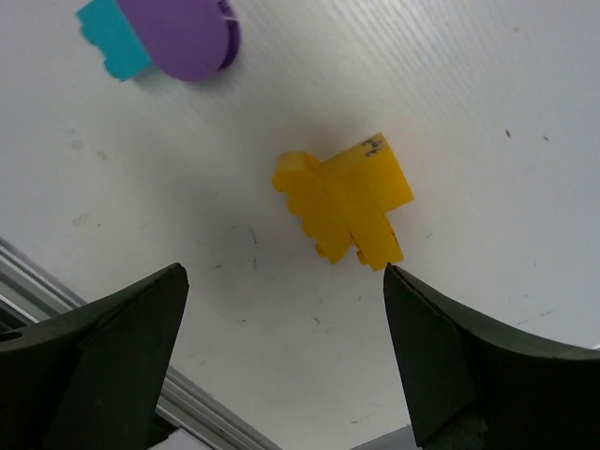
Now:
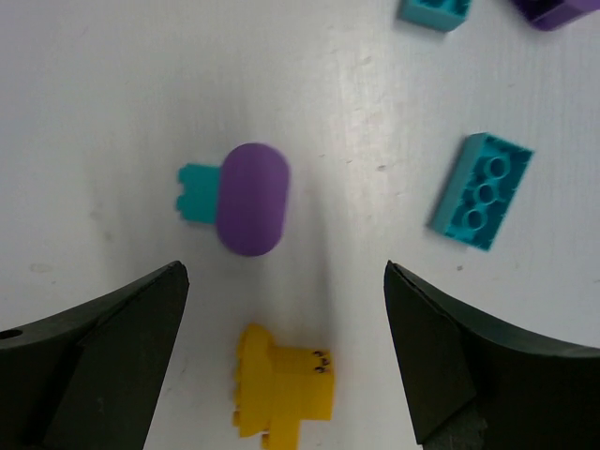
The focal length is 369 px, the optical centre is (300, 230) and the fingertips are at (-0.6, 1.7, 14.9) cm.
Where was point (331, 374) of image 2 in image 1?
[388, 151]
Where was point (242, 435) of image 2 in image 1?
[334, 262]
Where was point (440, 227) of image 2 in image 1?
out of view
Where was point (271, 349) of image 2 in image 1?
[316, 167]
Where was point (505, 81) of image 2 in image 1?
out of view
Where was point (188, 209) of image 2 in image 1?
[121, 68]
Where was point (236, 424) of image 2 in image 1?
[323, 255]
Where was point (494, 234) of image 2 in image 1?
out of view
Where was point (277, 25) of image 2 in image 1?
out of view
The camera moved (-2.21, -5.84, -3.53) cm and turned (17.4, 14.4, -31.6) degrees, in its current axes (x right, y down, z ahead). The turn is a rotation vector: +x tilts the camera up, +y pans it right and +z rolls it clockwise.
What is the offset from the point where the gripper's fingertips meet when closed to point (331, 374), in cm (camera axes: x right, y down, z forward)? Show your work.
In image 1: (388, 151)
Lens distortion: small
Corrected for the turn = (388, 151) rotated by (-17.4, -14.4, 31.6) degrees = (295, 291)
Parallax in y = 291 - 374 = -83 px
Pixels from centre = 291 - 230 = 61 px
Depth = (focal length × move down - pixels from centre × move ahead) / parallax = (369 × (-5.84) - 61 × (-3.53)) / (-83) = (-2154.96 - (-215.33)) / (-83) = -1939.63 / (-83) = 23.4 cm
Right of the camera = (x - centre x) × depth / focal length = (331 - 300) × 23.4 / 369 = 2.0 cm
Down from the camera = (y - centre y) × depth / focal length = (374 - 230) × 23.4 / 369 = 9.1 cm
From the fingertips = (right, down, depth) - fingertips = (2.0, 9.1, 23.4) - (-0.6, 1.7, 14.9) = (2.6, 7.4, 8.5) cm
Would closing now pinch that exact spot? no
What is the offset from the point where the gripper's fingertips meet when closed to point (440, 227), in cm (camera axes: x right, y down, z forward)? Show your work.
In image 1: out of view, so can't triangulate
Depth ≈ 22.4 cm
Right of the camera = (x - centre x) × depth / focal length = (440 - 300) × 22.4 / 369 = 8.5 cm
Down from the camera = (y - centre y) × depth / focal length = (227 - 230) × 22.4 / 369 = -0.2 cm
From the fingertips = (right, down, depth) - fingertips = (8.5, -0.2, 22.4) - (-0.6, 1.7, 14.9) = (9.1, -1.9, 7.5) cm
Would closing now pinch that exact spot? no
